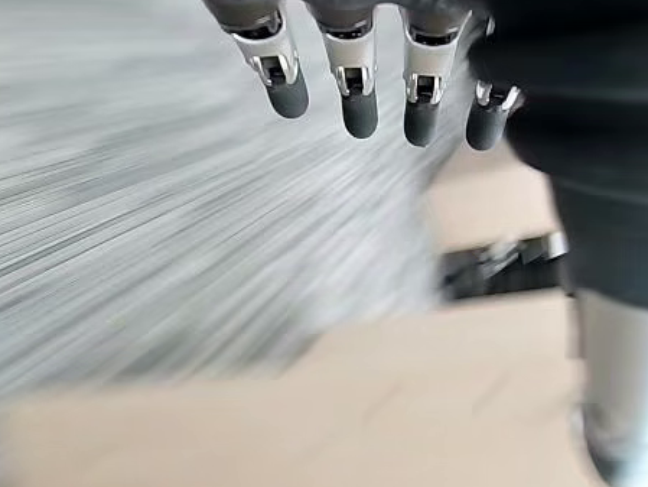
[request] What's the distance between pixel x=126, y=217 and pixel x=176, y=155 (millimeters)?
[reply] 196
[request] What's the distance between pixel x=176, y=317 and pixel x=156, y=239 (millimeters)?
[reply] 163
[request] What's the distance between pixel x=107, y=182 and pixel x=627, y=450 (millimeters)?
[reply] 935
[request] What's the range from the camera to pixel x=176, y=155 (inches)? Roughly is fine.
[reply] 41
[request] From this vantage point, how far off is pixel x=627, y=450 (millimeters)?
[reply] 95
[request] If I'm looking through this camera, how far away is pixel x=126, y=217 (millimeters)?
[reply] 917
